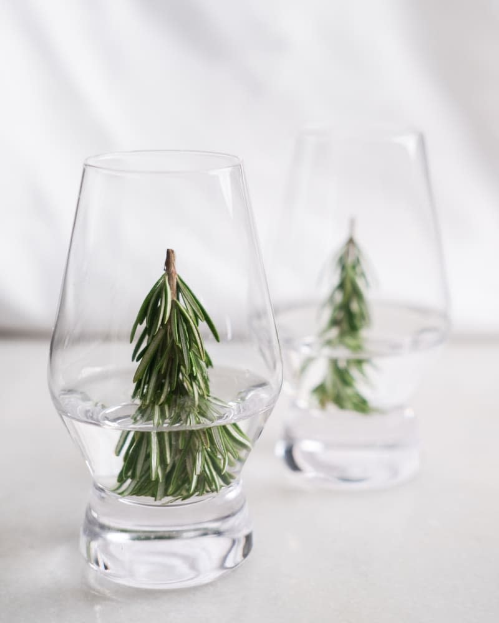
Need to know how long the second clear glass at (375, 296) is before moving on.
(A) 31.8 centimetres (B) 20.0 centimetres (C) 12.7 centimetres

C

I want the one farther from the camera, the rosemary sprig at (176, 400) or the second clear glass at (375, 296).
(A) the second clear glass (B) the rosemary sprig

A

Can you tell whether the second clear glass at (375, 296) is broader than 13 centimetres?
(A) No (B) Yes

A

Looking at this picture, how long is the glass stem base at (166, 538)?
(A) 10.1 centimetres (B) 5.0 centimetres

B

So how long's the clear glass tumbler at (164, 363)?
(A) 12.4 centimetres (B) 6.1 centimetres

A

